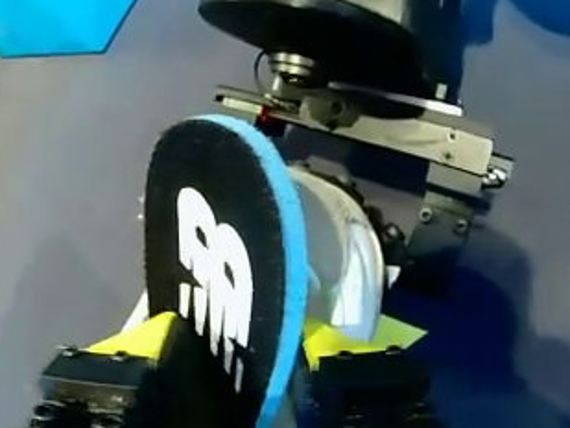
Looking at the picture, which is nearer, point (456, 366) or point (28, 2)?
point (456, 366)

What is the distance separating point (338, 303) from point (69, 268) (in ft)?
0.79

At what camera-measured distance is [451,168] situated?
0.12 meters

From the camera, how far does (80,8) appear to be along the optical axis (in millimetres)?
294

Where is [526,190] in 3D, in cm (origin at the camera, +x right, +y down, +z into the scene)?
(13.0, -0.8, 18.0)

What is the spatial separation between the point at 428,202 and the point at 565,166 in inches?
4.46

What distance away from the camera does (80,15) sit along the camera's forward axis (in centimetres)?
29.8

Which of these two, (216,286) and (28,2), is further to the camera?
(28,2)

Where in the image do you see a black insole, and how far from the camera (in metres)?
(211, 272), 0.096 metres

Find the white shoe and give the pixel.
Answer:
(340, 251)

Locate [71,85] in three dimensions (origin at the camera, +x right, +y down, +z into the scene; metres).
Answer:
(-0.220, -0.130, 0.344)

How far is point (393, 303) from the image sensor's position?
0.19 m

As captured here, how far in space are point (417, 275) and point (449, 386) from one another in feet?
0.25

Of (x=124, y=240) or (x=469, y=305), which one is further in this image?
(x=124, y=240)

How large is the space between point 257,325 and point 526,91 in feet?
0.68

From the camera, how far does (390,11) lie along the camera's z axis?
0.08m

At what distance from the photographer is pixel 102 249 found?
265mm

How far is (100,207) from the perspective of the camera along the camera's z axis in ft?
0.91

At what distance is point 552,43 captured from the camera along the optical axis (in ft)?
0.62
